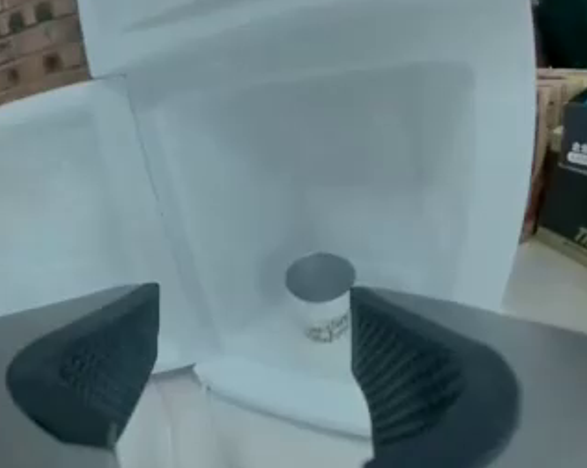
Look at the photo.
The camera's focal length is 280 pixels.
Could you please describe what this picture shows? A gripper with two dark, ridged fingertips is reaching towards a white cup with dark printing that sits in a recess of a smooth, pale surface, with some boxes in the background on the right.
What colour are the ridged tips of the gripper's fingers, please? Dark grey or black
Between the point at (278, 389) and the small white paper cup at (319, 307), how far is it, in metres? Tell me briefly. Best guess: 0.118 metres.
Depth to the small white paper cup at (319, 307), please. In metres, please. Tell me briefly. Close to 0.284 metres.
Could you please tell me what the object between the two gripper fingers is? It is a cup with some dark printing on its side.
